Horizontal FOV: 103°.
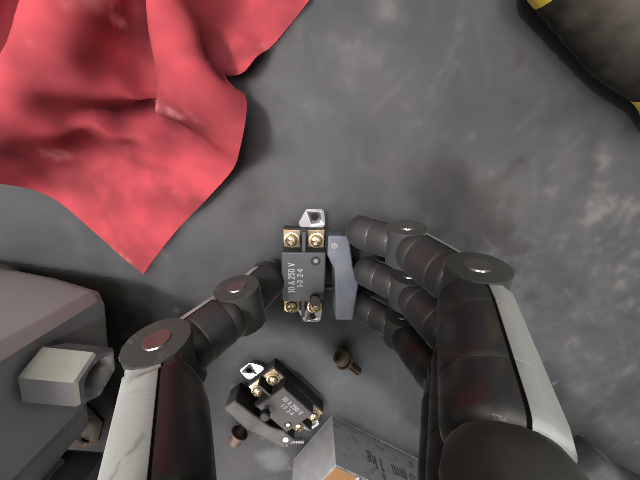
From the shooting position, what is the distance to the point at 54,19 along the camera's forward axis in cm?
8.7

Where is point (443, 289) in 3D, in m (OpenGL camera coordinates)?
(0.035, -0.014, -0.072)

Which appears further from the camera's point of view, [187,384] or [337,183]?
[337,183]

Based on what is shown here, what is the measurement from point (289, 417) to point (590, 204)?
20.9 centimetres

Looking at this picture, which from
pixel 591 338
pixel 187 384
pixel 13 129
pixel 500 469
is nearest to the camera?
pixel 500 469

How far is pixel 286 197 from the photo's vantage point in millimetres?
134

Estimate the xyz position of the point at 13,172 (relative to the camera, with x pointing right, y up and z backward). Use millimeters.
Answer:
(-135, 30, -113)

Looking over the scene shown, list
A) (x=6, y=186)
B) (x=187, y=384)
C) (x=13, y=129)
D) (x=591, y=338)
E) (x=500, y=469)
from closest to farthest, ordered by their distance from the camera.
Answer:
1. (x=500, y=469)
2. (x=187, y=384)
3. (x=13, y=129)
4. (x=6, y=186)
5. (x=591, y=338)

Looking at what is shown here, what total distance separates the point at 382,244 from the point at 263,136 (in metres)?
0.078

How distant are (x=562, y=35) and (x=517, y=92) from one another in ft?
0.075

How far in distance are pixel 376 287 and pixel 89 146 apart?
0.491ft

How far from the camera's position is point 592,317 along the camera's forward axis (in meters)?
0.159

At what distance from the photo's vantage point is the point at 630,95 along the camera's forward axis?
0.115 m

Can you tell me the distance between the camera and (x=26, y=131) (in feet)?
0.327

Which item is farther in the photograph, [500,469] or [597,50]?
[597,50]

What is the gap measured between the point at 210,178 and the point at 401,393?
178 mm

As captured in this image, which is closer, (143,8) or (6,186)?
(143,8)

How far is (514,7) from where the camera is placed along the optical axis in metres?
0.114

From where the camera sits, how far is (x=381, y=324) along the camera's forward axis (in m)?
0.125

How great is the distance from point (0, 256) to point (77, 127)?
0.314 ft

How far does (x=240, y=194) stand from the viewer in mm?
133

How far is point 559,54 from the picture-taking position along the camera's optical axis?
119mm

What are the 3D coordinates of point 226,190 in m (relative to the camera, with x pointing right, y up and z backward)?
(-0.048, 0.026, -0.132)
